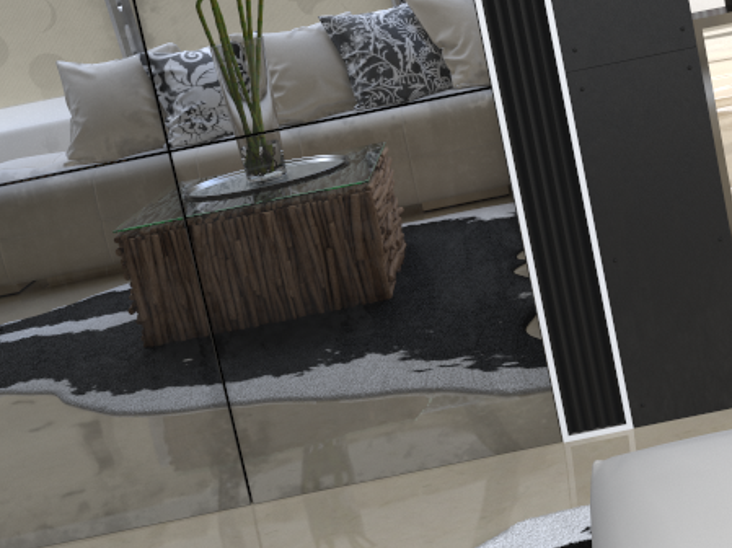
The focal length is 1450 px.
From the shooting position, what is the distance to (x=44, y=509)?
133 inches

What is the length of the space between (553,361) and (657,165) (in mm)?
494

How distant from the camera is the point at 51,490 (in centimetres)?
336

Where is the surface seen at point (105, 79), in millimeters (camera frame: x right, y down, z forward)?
(-554, -418, 3145)

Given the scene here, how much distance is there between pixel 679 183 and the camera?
3104 millimetres

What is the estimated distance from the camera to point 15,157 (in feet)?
10.5

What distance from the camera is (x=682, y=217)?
3119 mm

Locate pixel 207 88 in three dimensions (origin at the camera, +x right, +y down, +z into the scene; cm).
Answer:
(-34, -40, 313)

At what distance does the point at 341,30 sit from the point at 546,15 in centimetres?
44

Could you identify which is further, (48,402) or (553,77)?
(48,402)

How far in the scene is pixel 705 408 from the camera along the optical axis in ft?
10.5

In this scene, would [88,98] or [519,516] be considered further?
[88,98]

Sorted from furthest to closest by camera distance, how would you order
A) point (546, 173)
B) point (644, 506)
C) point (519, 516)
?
point (546, 173) → point (519, 516) → point (644, 506)

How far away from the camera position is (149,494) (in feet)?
11.0

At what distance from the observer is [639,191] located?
311 cm

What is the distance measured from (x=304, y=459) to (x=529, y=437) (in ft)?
1.65

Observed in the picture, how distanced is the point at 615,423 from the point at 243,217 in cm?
94

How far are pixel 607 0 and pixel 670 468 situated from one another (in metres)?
1.57

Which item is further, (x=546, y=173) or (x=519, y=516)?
(x=546, y=173)

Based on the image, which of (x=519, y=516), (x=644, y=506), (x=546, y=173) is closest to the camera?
(x=644, y=506)

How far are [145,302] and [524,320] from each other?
32.6 inches

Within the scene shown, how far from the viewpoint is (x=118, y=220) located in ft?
10.5

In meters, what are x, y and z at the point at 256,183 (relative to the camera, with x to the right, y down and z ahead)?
(-0.23, -0.20, 3.17)
